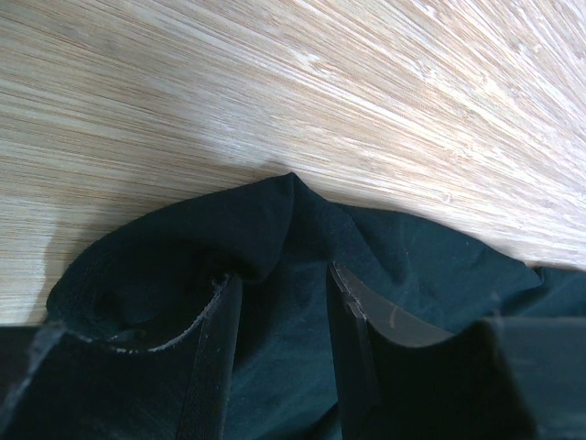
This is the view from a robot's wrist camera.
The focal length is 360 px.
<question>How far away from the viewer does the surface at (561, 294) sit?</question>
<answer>Somewhere near 0.409 metres.</answer>
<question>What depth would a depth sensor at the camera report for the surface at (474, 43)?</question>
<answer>0.166 metres or so.</answer>
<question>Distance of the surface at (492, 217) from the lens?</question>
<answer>The surface at (492, 217) sits about 0.256 metres away.</answer>
